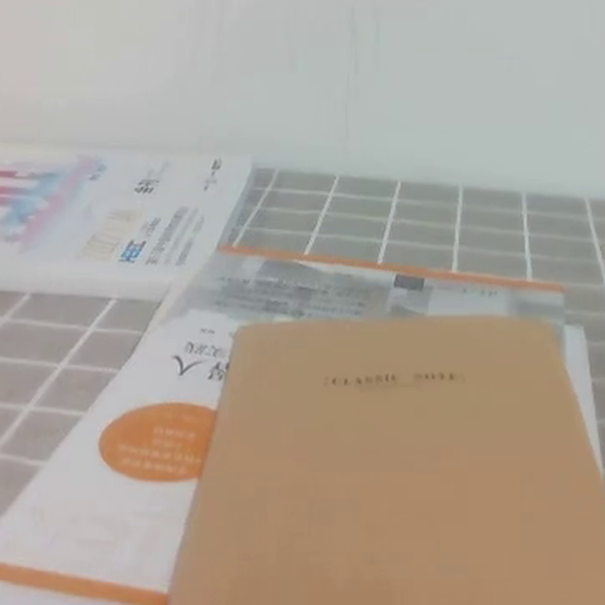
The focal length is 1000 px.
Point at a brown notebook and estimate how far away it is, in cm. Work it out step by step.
Pixel: (399, 462)
Endpoints: (208, 461), (594, 461)
Size in pixels = 594 − 208 = 386 px
Actual size ≈ 13.6 cm
Depth = focal length × actual size / size in pixels = 1000 × 13.6 / 386 = 35.2 cm
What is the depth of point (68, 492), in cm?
34.2
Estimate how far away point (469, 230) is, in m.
0.646
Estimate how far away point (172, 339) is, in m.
0.440
